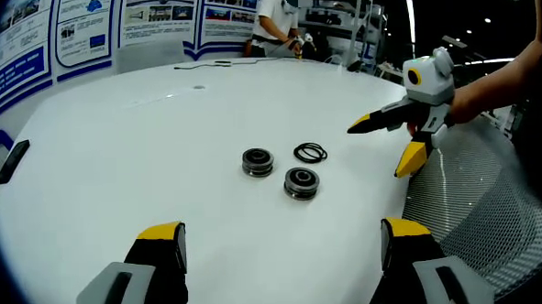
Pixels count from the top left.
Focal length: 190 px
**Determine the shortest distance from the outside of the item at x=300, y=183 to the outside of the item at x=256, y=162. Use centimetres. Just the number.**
2.5

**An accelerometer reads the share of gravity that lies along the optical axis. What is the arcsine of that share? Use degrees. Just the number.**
33

